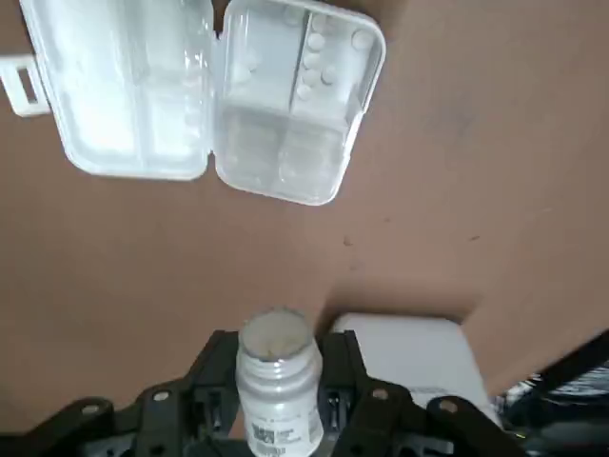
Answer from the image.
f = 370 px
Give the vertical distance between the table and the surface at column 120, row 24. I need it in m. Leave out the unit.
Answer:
0.016
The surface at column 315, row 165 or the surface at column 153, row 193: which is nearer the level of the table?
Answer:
surface at column 153, row 193
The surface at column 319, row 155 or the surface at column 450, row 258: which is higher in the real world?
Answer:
surface at column 319, row 155
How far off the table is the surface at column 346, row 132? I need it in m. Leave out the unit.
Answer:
0.023
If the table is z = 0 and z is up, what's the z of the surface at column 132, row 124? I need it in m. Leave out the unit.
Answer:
0.015
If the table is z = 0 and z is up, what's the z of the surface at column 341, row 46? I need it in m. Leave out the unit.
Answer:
0.017
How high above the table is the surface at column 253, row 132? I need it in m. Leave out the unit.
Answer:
0.016
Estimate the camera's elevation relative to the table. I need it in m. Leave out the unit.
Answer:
0.196
